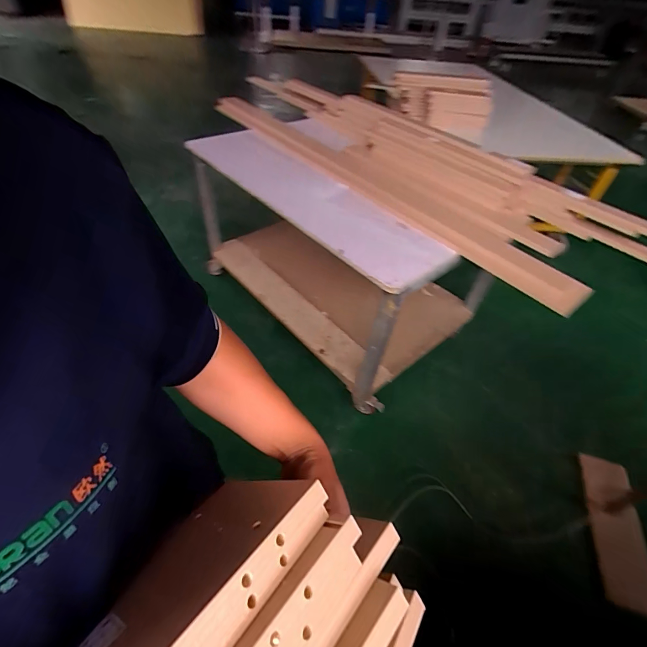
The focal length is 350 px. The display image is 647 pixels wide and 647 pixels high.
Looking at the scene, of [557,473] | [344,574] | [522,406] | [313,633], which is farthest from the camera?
[522,406]

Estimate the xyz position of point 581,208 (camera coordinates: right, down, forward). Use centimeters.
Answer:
(85.6, -38.2, 114.7)

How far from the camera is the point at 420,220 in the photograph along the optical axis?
1138mm

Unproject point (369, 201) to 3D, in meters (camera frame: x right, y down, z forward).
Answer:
(0.162, -0.424, 1.209)

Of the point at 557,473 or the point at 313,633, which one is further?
the point at 557,473

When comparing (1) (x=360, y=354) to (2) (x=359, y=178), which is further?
(1) (x=360, y=354)

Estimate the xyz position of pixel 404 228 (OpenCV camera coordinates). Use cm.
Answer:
(26.7, -31.1, 113.6)

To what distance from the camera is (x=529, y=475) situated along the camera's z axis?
4.042 ft

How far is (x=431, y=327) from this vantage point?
153.8 centimetres

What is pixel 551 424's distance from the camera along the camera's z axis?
134.7 centimetres

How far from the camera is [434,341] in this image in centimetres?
150.5

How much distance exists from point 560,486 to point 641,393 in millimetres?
483

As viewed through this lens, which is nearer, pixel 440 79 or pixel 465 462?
pixel 465 462

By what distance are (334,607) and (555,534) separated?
1203 mm

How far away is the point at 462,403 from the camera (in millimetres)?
1451

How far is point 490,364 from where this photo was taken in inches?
61.37

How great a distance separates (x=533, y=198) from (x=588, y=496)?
3.509ft

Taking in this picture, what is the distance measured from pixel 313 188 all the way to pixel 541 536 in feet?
4.445

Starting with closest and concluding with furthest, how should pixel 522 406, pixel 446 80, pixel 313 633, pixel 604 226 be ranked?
pixel 313 633
pixel 604 226
pixel 522 406
pixel 446 80

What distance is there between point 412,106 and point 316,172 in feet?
3.528

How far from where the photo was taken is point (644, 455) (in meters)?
1.233

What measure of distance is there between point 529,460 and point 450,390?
37.2 centimetres

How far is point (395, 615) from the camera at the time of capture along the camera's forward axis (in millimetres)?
251
